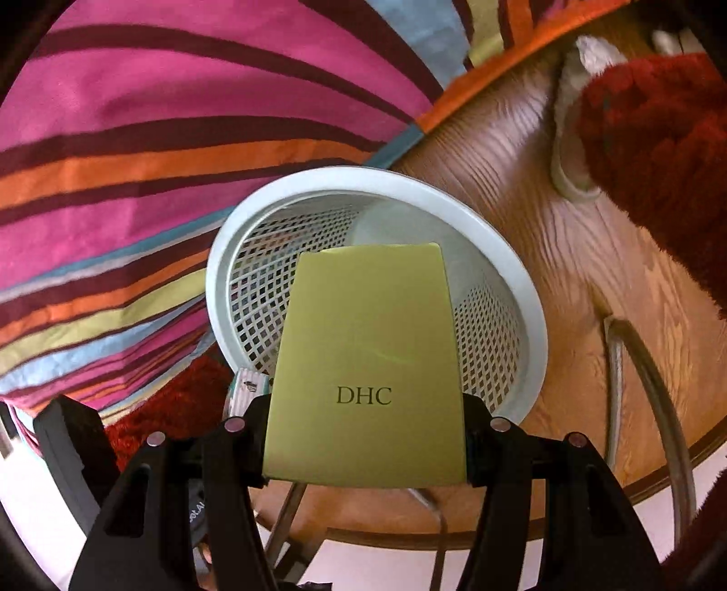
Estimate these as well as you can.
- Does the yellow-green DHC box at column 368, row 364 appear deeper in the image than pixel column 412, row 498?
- no
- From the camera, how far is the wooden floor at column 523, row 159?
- 27.6 centimetres
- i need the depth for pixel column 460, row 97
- 18.1 centimetres
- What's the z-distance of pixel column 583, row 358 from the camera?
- 33.5 centimetres
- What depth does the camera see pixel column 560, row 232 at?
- 29.2 centimetres
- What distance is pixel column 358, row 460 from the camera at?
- 6.8 centimetres
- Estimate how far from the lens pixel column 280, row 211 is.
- 16.3 centimetres
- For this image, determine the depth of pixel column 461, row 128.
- 28.7 centimetres
